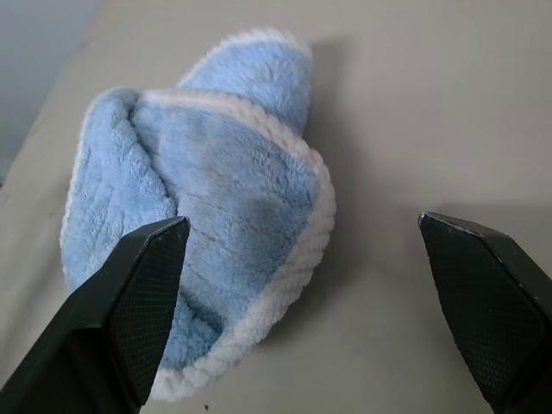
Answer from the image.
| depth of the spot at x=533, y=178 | 90 millimeters |
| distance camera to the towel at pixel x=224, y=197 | 118 millimeters |
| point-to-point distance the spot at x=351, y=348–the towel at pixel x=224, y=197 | 62 millimeters |
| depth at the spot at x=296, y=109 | 130 millimeters |
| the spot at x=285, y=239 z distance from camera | 106 millimeters |
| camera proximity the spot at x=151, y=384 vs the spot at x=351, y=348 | the spot at x=151, y=384 |
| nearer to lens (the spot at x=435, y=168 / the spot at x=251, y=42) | the spot at x=435, y=168 |
